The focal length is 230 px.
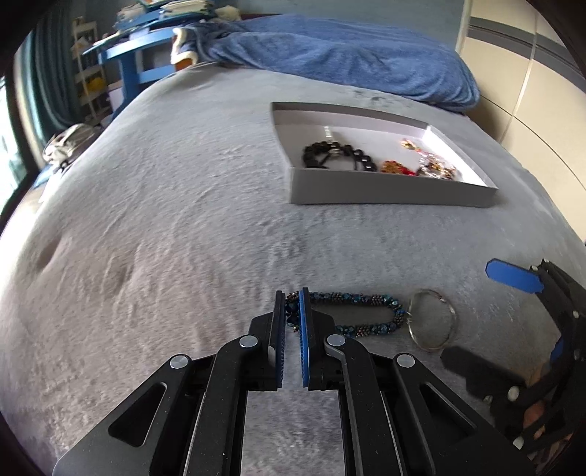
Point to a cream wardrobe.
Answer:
(530, 91)

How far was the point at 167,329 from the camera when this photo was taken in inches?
4.36

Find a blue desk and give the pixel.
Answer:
[132,67]

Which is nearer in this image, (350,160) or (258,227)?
(258,227)

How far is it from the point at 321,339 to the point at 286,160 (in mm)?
129

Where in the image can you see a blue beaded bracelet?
(351, 309)

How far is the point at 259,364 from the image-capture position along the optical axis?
7.3 centimetres

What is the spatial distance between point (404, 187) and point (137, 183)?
0.867 ft

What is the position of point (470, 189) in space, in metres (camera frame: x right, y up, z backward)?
(0.206, 0.061, -0.197)

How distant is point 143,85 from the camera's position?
3.747ft

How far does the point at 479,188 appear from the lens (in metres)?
0.197

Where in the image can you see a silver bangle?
(432, 320)

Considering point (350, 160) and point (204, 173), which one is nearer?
point (204, 173)

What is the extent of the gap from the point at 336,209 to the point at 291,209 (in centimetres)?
3.9

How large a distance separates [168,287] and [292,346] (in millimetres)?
87

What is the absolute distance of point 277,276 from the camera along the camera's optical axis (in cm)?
14.4

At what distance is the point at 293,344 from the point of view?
116mm

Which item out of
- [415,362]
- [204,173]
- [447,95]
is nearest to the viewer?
[415,362]

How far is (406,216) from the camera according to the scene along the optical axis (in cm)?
19.3

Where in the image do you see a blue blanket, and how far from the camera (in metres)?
[348,55], 0.651 metres

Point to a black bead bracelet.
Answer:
(337, 154)

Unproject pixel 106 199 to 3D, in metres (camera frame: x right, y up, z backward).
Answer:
(-0.193, 0.044, -0.170)

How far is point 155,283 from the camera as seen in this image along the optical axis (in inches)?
5.06
